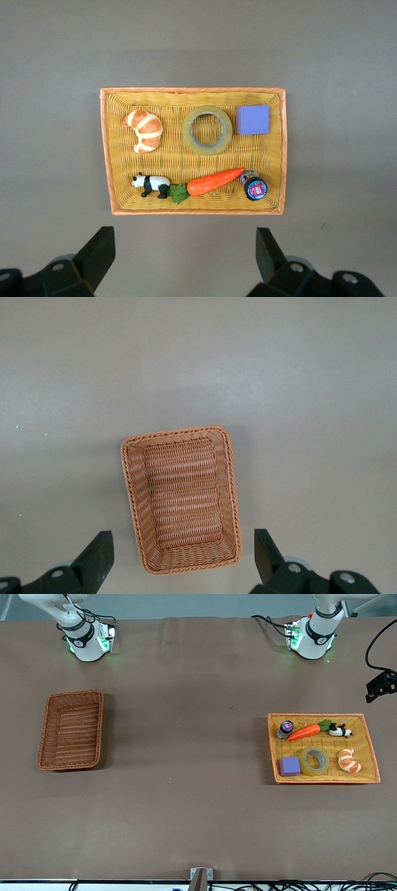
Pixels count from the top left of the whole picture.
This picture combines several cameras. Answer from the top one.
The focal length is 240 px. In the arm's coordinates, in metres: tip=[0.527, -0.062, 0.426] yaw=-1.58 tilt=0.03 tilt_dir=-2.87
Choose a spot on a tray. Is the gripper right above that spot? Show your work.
Tray: pixel (198, 212)
Where the gripper would land: (194, 155)
Error right in the picture ≈ 0.007 m
Error up in the picture ≈ -0.122 m
Picture right, in the arm's axes = (cos(yaw), sin(yaw)) = (cos(-1.58), sin(-1.58)) = (-0.009, -1.000)
Picture up, in the arm's axes = (-sin(yaw), cos(yaw)) = (1.000, -0.009)
Move = error right × picture right + error up × picture up = 0.007 × (-0.009, -1.000) + (-0.122) × (1.000, -0.009) = (-0.122, -0.006) m
Target = tip + move = (0.527, -0.062) + (-0.122, -0.006) = (0.405, -0.068) m
Length of the move = √((-0.122)² + (-0.006)²) = 0.122 m
Lined up (within 0.02 m)? 0.122 ≥ 0.02, so no
